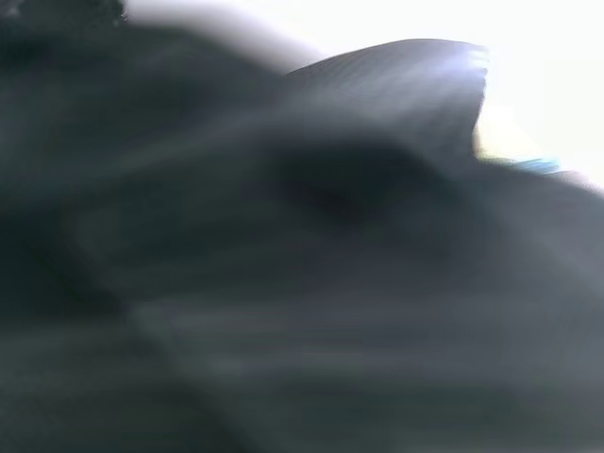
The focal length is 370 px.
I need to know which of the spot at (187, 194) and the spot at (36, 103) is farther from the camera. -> The spot at (36, 103)
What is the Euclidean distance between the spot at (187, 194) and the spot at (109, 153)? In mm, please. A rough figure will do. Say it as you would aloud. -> Twenty-nine millimetres
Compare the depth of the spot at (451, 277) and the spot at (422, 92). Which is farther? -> The spot at (422, 92)
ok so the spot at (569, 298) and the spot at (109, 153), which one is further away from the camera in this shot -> The spot at (109, 153)
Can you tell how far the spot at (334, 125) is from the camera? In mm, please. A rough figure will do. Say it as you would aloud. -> One hundred four millimetres
